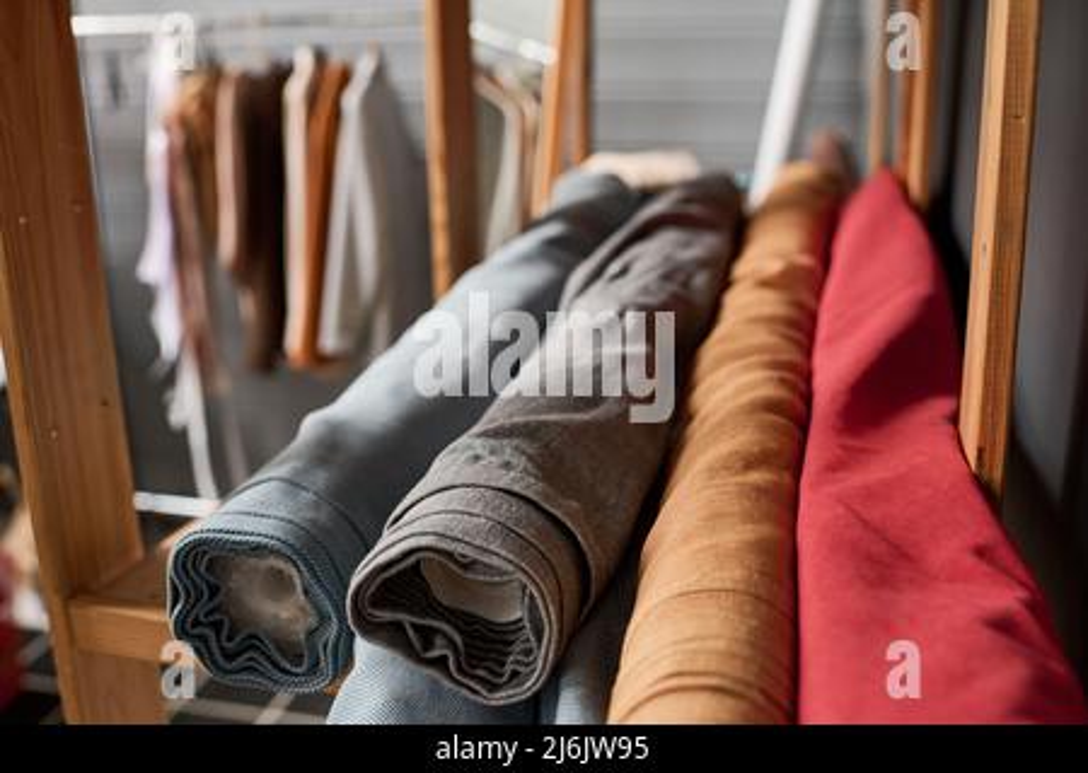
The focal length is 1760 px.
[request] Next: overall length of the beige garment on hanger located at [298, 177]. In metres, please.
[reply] approx. 0.64 meters
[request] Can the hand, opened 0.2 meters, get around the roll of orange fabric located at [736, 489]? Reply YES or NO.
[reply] YES
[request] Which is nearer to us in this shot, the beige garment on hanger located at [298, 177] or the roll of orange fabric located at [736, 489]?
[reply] the roll of orange fabric
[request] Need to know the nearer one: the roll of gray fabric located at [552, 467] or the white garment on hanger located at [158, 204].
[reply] the roll of gray fabric
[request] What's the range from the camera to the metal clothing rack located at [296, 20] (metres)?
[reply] approx. 3.88 meters
